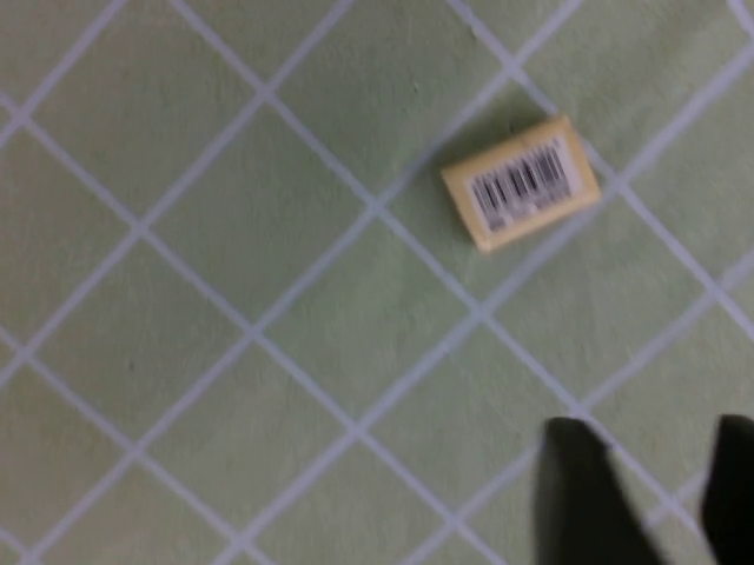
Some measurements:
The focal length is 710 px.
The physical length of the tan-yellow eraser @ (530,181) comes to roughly 1.4 inches.
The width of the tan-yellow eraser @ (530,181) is 1.0 inches.
